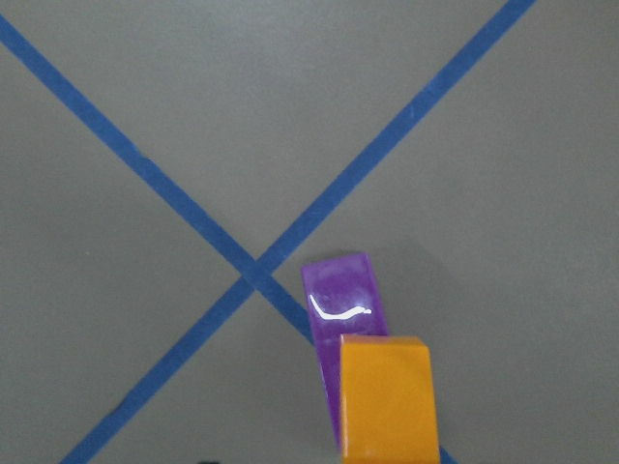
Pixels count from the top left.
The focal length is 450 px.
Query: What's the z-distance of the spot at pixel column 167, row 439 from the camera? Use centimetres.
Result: 21.7
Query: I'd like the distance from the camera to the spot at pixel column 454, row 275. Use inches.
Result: 8.4
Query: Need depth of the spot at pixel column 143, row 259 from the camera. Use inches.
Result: 8.7
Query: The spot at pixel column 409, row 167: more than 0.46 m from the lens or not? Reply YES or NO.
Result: NO
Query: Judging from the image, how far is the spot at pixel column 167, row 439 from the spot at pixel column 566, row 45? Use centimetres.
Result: 27.1
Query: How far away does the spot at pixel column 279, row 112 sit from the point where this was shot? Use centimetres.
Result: 22.0
